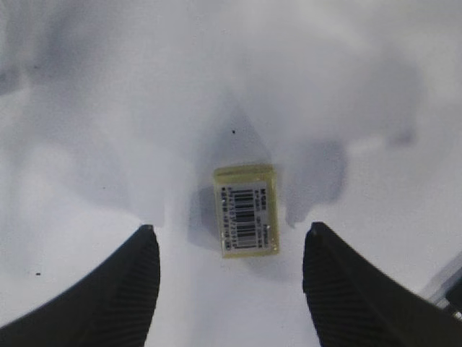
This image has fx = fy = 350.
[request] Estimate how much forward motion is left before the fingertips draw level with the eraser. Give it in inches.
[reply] About 0.3 inches
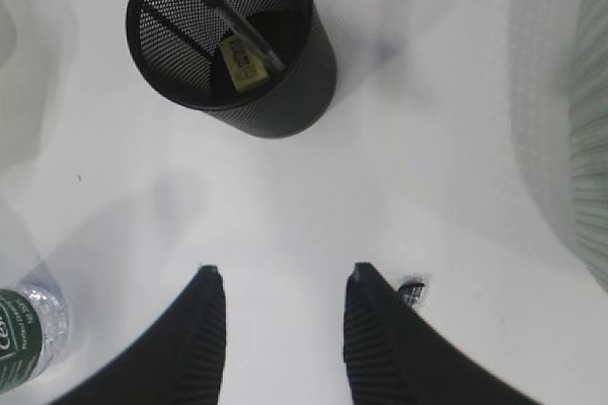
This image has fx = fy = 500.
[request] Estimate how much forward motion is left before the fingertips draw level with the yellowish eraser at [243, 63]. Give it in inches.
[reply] About 7.9 inches
